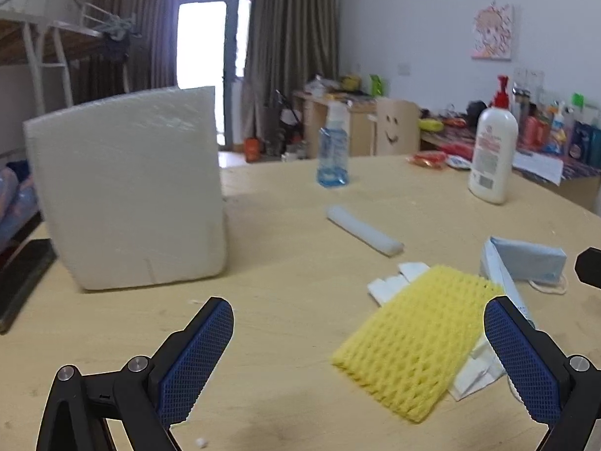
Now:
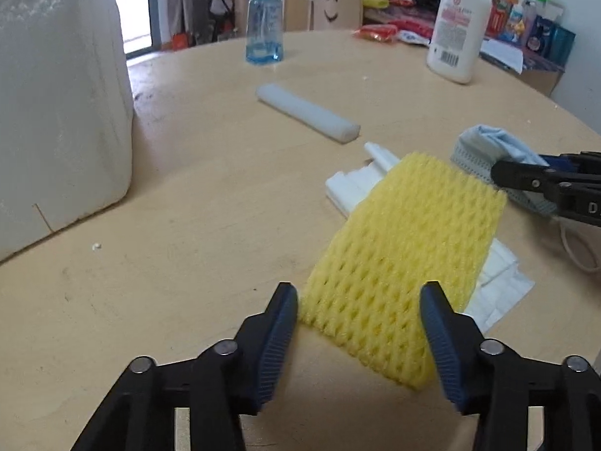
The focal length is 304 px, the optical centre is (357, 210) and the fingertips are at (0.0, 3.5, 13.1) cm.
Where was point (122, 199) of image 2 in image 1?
[217, 274]
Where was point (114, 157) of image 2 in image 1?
[217, 243]
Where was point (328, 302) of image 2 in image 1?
[360, 356]
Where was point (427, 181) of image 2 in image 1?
[441, 284]
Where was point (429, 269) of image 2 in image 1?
[434, 339]
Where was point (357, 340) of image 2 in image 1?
[380, 386]
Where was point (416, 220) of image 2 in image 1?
[430, 308]
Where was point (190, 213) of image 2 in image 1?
[271, 293]
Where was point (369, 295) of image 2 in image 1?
[389, 353]
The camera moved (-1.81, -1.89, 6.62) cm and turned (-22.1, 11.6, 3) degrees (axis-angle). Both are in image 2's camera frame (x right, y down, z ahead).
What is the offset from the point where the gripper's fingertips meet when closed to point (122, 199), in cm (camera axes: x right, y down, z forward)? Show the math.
In image 1: (217, 274)
Lens distortion: too large to triangulate
Depth ≈ 15.7 cm
Right of the camera ≈ -15.7 cm
Down from the camera ≈ -0.7 cm
From the fingertips = (right, down, depth) - fingertips = (-15.7, -0.7, 15.7) - (0.0, 3.5, 13.1) = (-15.7, -4.2, 2.6) cm
Between the fingers? no
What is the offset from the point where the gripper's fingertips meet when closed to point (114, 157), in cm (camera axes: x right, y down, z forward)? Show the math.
In image 1: (217, 243)
Lens distortion: too large to triangulate
Depth ≈ 13.7 cm
Right of the camera ≈ -14.6 cm
Down from the camera ≈ -3.2 cm
From the fingertips = (right, down, depth) - fingertips = (-14.6, -3.2, 13.7) - (0.0, 3.5, 13.1) = (-14.6, -6.7, 0.6) cm
Between the fingers? no
